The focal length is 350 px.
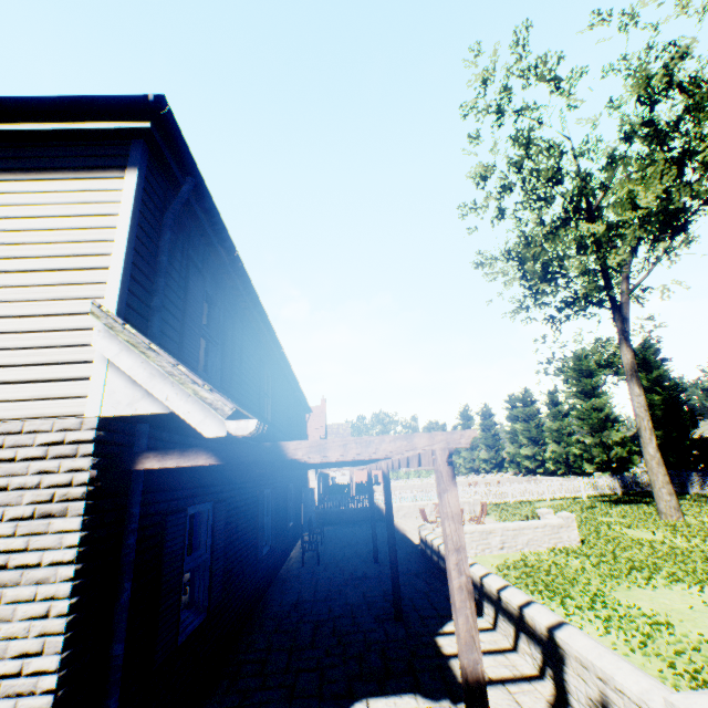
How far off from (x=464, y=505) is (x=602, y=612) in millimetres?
14977

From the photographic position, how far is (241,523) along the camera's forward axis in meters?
7.42

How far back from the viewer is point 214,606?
5.56 m

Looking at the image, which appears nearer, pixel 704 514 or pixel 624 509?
pixel 704 514

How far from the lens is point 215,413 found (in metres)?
3.11

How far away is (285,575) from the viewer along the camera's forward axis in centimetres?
1079

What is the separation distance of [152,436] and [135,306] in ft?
4.82

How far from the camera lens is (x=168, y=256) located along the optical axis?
4.70m

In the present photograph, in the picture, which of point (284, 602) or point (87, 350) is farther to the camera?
point (284, 602)

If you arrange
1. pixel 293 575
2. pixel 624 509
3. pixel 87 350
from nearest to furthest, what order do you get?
pixel 87 350 → pixel 293 575 → pixel 624 509

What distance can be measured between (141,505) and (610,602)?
9.40 meters

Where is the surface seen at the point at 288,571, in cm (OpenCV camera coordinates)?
(-209, 692, 1127)

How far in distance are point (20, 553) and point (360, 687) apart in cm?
466

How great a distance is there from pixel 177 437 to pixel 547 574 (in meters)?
9.91

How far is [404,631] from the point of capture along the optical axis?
6.59 m

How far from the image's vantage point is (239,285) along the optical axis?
7609mm

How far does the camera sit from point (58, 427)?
123 inches

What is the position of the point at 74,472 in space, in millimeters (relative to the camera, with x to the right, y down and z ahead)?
(-2378, 1012, 3014)

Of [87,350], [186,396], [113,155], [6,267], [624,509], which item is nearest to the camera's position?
[186,396]

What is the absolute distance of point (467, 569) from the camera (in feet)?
10.1

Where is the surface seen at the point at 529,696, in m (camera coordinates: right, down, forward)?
(2.24, 4.38, 4.53)

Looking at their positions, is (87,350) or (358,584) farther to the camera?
(358,584)

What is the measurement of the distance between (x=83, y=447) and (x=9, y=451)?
613 mm
